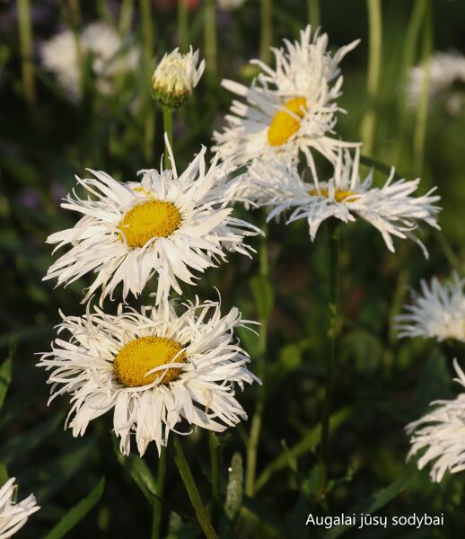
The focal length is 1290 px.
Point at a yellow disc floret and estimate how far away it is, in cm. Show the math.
Position in the image: (147, 360)
Edge pixels: (114, 369), (183, 352)
Span in pixels = √((183 - 114)² + (369 - 352)²) = 71 px
True span ≈ 2.6 cm
Depth = focal length × true span / span in pixels = 1290 × 2.6 / 71 = 47.2 cm
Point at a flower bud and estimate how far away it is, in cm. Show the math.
Position in the image: (176, 77)
Edge pixels: (161, 102), (196, 50)
Span in pixels = √((196 - 161)² + (102 - 50)²) = 63 px
True span ≈ 2.6 cm
Depth = focal length × true span / span in pixels = 1290 × 2.6 / 63 = 53.2 cm
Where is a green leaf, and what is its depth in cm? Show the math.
Position in the image: (302, 446)
Edge pixels: (256, 483), (352, 407)
Span in pixels = √((352 - 256)² + (483 - 407)²) = 122 px
True span ≈ 6.3 cm
Depth = focal length × true span / span in pixels = 1290 × 6.3 / 122 = 66.6 cm
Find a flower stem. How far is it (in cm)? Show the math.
Position in the image: (260, 389)
Edge pixels: (250, 497), (266, 225)
Span in pixels = √((266 - 250)² + (497 - 225)²) = 272 px
True span ≈ 13.5 cm
Depth = focal length × true span / span in pixels = 1290 × 13.5 / 272 = 64.0 cm
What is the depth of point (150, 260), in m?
0.479
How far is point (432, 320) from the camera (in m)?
0.631
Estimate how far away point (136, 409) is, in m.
0.464
